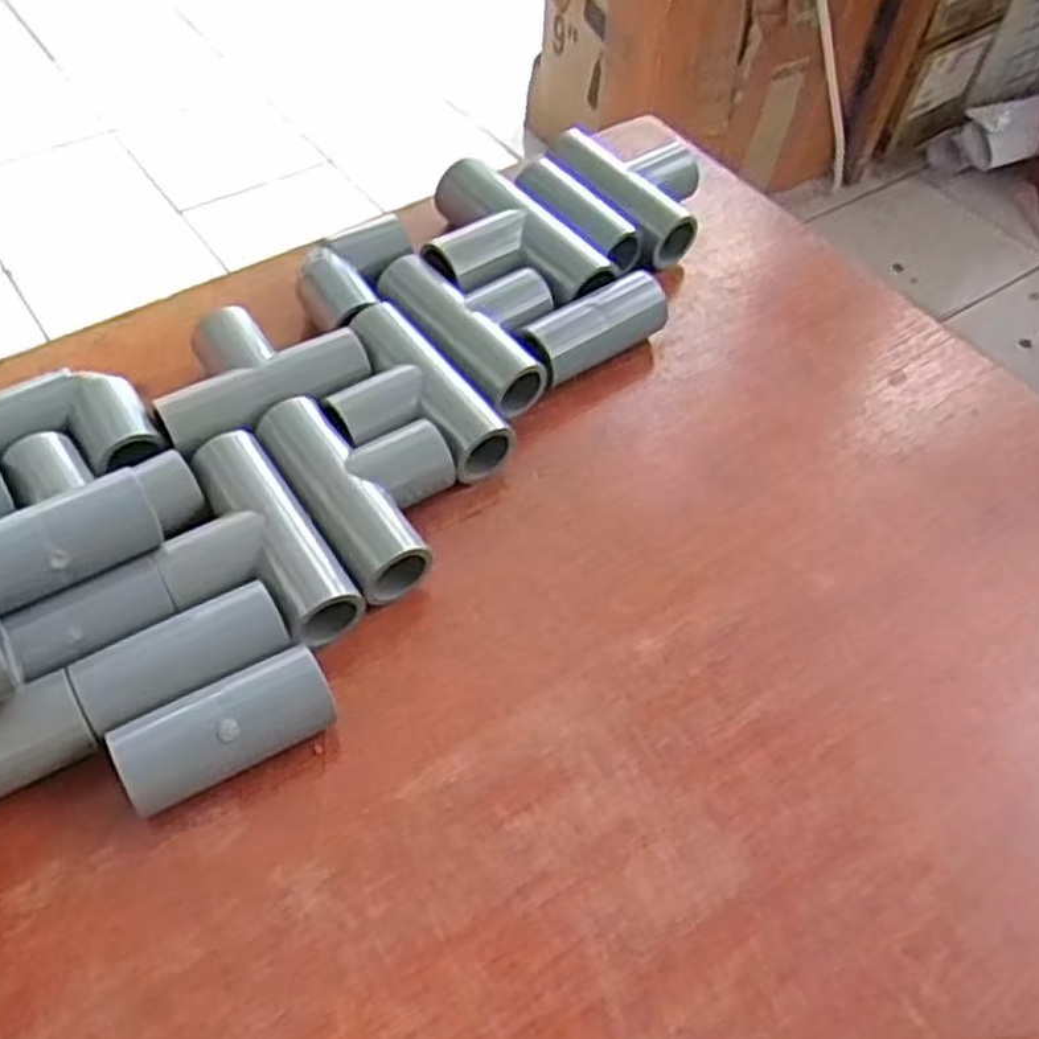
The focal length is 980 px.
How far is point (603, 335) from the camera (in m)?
0.422
